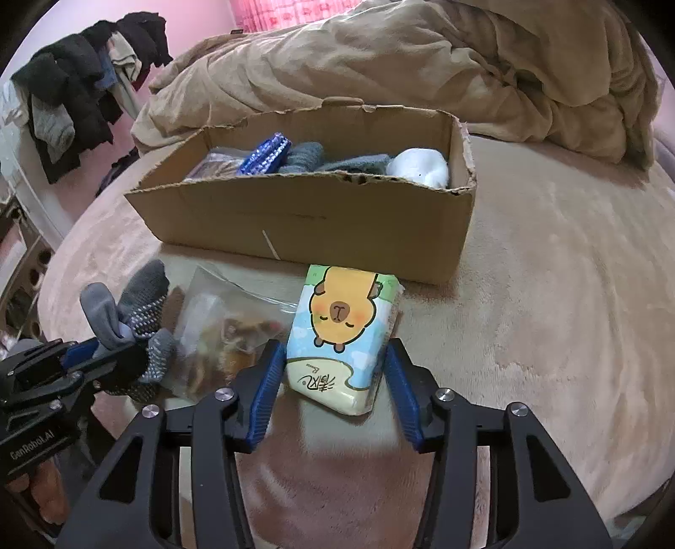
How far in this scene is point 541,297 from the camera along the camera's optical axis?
0.13m

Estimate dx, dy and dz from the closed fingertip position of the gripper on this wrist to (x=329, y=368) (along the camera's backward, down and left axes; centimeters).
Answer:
(2.3, 0.2, 0.3)

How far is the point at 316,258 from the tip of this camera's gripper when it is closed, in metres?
0.06

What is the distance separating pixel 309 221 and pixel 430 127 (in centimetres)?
13.1

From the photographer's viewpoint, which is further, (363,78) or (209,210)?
(363,78)

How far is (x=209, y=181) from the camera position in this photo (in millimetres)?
123

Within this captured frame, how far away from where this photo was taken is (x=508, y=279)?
0.14 m

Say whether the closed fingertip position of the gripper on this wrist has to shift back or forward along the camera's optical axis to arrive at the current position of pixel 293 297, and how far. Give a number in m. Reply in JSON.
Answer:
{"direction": "forward", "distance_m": 0.028}

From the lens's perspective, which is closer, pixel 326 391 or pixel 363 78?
pixel 326 391

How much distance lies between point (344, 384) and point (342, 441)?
3.6 centimetres

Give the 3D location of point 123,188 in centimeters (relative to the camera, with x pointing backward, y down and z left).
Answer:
(-37.9, -18.2, 42.7)

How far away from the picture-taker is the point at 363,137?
19.4 cm

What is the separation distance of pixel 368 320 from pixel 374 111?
0.545ft

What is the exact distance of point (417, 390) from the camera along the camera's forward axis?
0.08m

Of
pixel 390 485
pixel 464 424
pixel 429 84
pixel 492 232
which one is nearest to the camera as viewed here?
pixel 464 424

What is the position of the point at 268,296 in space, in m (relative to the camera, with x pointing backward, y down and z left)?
(-0.160, 0.012, 0.041)

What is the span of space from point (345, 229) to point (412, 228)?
0.107 ft

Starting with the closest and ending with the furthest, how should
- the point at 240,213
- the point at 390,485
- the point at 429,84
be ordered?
1. the point at 390,485
2. the point at 240,213
3. the point at 429,84

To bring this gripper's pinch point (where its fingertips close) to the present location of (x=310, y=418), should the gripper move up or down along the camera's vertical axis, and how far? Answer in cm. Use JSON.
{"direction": "down", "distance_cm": 3.5}

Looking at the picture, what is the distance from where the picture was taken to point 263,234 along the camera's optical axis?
15.1 centimetres

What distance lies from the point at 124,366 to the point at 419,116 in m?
0.26

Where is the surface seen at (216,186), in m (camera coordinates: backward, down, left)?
(-0.125, -0.049, 0.063)

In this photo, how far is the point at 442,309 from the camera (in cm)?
13.9

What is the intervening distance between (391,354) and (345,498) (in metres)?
0.08

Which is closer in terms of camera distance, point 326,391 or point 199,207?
point 326,391

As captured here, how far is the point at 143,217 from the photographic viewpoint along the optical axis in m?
0.18

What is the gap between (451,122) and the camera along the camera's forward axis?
0.16 meters
